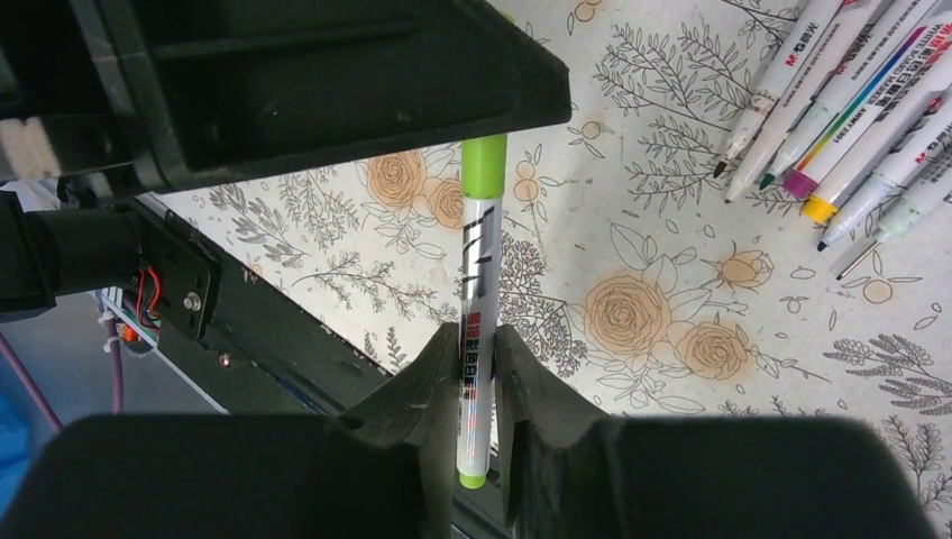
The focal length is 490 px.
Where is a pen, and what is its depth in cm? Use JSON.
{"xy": [484, 151], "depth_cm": 11.7}
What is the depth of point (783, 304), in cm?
20.2
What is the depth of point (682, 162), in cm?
20.9
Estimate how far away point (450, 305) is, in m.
0.27
